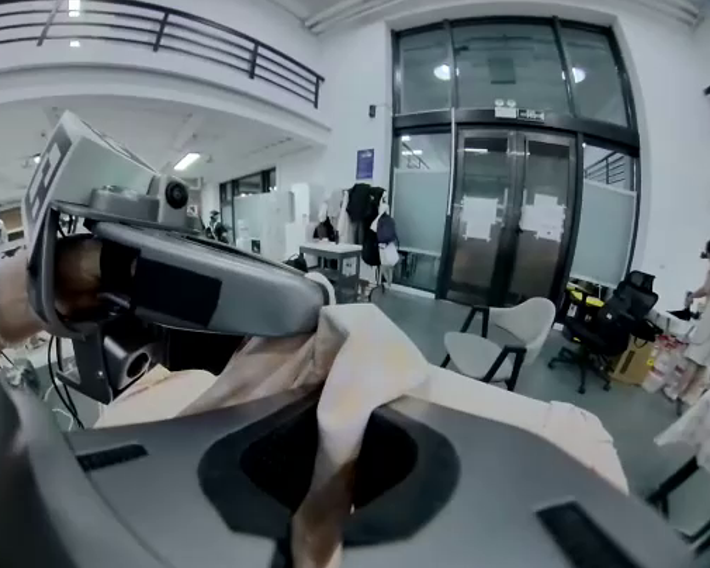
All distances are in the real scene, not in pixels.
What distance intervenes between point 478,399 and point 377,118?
11.445ft

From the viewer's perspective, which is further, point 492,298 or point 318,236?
point 318,236

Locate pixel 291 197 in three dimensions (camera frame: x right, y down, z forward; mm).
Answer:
(-1081, -1503, 3416)

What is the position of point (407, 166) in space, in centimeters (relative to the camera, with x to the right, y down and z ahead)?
(81.3, -178.3, 296.9)

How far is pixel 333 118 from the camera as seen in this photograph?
2.969 meters

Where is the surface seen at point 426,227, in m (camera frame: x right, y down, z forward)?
(1.077, -0.846, 3.056)

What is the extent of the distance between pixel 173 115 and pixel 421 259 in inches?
164.46

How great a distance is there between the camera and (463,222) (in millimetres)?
2747

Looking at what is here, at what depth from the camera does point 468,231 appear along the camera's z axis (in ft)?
8.976

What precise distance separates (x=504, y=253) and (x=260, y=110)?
3.655m

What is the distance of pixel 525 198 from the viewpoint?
2.229 meters

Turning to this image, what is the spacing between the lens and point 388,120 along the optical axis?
269.2 centimetres

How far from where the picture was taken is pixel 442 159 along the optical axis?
2.675 m

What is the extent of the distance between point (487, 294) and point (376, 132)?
9.252ft

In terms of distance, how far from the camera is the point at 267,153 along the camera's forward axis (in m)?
3.799

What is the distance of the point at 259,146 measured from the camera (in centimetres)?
359.7

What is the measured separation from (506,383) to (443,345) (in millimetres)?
1102

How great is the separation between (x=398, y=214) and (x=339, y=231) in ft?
3.555

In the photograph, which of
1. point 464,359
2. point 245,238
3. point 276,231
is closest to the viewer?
point 464,359

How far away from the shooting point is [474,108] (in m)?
2.166

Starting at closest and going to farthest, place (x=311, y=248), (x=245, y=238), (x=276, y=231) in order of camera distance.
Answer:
(x=311, y=248) < (x=276, y=231) < (x=245, y=238)

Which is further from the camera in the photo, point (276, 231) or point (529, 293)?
point (276, 231)

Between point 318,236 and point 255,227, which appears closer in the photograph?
point 318,236
